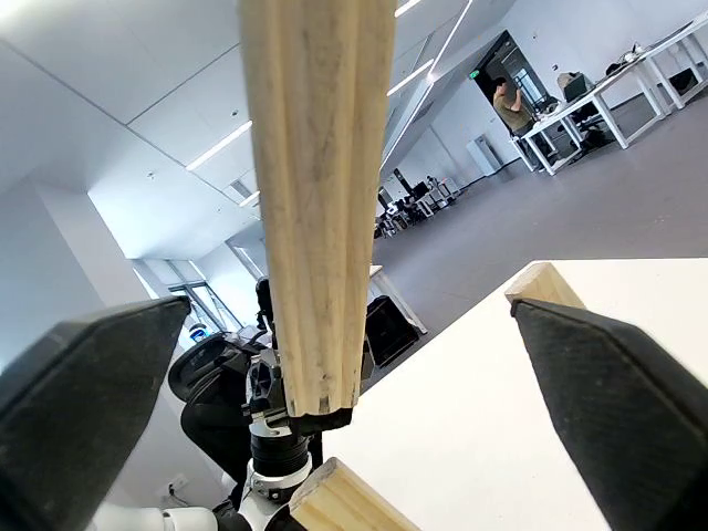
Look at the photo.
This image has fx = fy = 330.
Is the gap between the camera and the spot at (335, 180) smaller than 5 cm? no
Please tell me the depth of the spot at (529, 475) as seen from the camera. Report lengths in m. 0.364 m
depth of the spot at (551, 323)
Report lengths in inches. 3.1 in
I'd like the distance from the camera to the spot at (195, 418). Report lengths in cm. 95.6 cm
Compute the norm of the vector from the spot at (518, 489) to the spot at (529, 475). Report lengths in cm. 2.0 cm
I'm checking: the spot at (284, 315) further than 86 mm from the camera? yes
